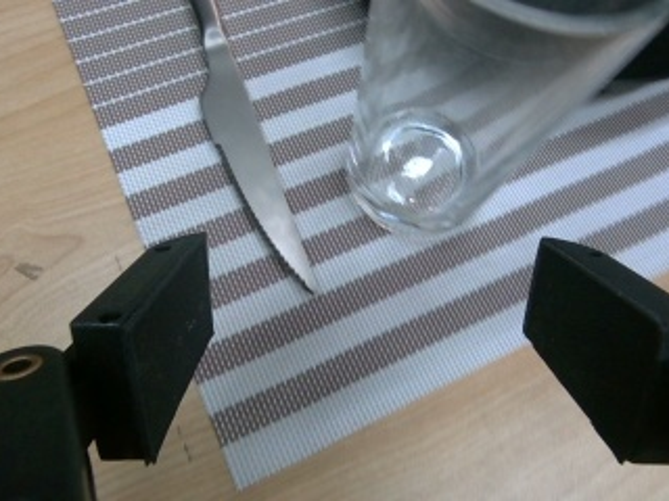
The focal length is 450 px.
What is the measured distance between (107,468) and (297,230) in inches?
4.10

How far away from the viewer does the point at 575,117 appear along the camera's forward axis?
0.676 ft

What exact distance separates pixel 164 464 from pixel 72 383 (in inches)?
4.05

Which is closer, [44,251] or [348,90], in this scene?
[44,251]

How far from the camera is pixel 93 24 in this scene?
0.668ft

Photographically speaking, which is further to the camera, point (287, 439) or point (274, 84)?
point (274, 84)

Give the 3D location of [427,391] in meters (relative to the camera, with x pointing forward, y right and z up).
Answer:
(0.164, 0.033, -0.051)

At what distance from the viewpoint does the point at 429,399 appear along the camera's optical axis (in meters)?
0.163

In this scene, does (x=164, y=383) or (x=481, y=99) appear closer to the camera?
(x=164, y=383)

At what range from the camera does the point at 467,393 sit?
0.165 m

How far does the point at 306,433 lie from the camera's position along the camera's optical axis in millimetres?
156

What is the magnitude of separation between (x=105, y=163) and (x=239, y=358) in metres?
0.097

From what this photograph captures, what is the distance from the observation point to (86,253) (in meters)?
0.170

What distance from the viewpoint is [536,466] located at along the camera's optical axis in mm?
159

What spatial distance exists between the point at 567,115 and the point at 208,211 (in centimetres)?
16.5

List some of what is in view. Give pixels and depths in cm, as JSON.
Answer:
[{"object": "knife", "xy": [251, 147], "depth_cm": 18.5}]

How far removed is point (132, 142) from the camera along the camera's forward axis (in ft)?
0.610

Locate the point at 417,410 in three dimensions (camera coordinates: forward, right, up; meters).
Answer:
(0.162, 0.029, -0.057)
